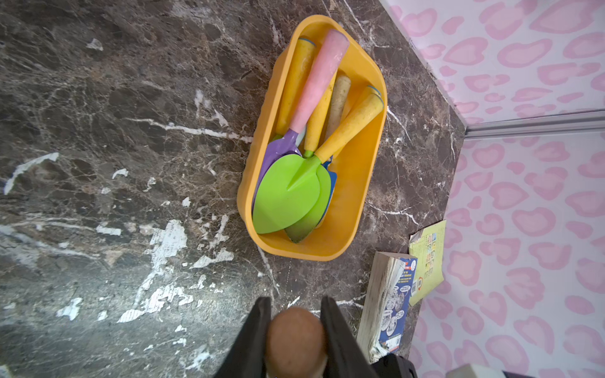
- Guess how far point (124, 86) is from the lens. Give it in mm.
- That's 193 millimeters.
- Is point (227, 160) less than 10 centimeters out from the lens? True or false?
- false
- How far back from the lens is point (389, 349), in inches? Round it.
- Estimated at 18 inches.
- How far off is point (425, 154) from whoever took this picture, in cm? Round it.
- 50 centimeters or so.
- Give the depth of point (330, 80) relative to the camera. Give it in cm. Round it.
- Maybe 23 centimeters.
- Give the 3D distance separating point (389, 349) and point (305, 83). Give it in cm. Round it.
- Looks like 52 centimeters.
